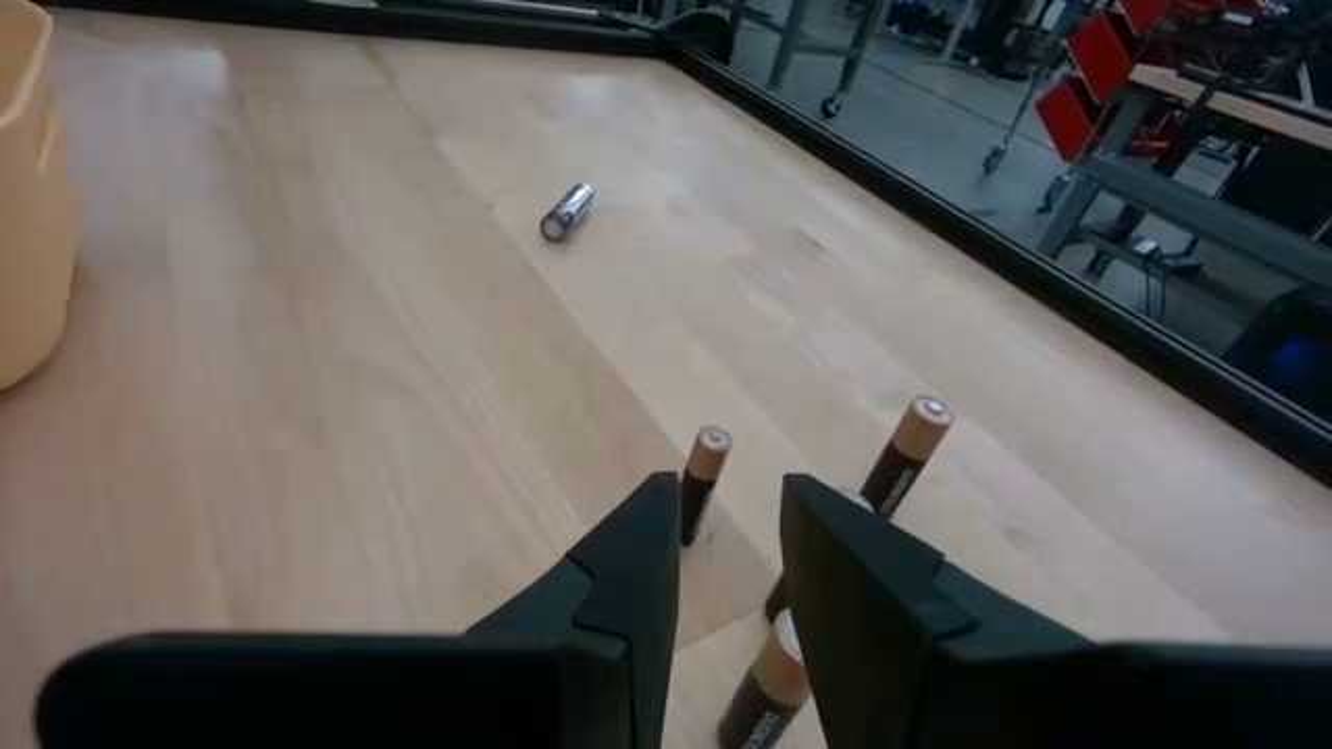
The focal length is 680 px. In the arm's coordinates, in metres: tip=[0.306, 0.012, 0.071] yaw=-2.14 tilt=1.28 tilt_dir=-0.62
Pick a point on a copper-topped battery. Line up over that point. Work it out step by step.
Copper-topped battery: at (710, 450)
Going straight down, the gripper lands at: (660, 738)
Gap right in the picture ≈ 0.007 m
Gap up in the picture ≈ 0.057 m
Picture right, in the arm's axes = (cos(yaw), sin(yaw)) = (cos(-2.14), sin(-2.14)) = (-0.539, -0.842)
Picture up, in the arm's axes = (-sin(yaw), cos(yaw)) = (0.842, -0.539)
Move = gap right · picture right + gap up · picture up = 0.007 · (-0.539, -0.842) + 0.057 · (0.842, -0.539) = (0.044, -0.037) m
New position = tip + move = (0.306, 0.012) + (0.044, -0.037) = (0.350, -0.025) m
Length of the move = √(0.044² + (-0.037)²) = 0.057 m
Lined up before moving (within 0.02 m)? 0.057 ≥ 0.02, so no
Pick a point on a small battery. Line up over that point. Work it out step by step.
Small battery: at (567, 215)
Going straight down, the gripper lands at: (660, 738)
Gap right in the picture ≈ -0.052 m
Gap up in the picture ≈ 0.240 m
Picture right, in the arm's axes = (cos(yaw), sin(yaw)) = (cos(-2.14), sin(-2.14)) = (-0.539, -0.842)
Picture up, in the arm's axes = (-sin(yaw), cos(yaw)) = (0.842, -0.539)
Move = gap right · picture right + gap up · picture up = -0.052 · (-0.539, -0.842) + 0.240 · (0.842, -0.539) = (0.230, -0.086) m
New position = tip + move = (0.306, 0.012) + (0.230, -0.086) = (0.536, -0.074) m
Length of the move = √(0.230² + (-0.086)²) = 0.246 m
Lined up before moving (within 0.02 m)? 0.246 ≥ 0.02, so no
